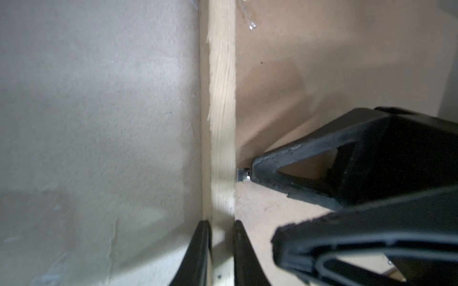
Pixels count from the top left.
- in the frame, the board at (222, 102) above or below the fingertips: above
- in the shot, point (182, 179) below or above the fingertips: above
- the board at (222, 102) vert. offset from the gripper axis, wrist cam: 6.7 cm up
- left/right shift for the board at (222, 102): 0.2 cm right
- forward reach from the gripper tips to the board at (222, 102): 1.6 cm
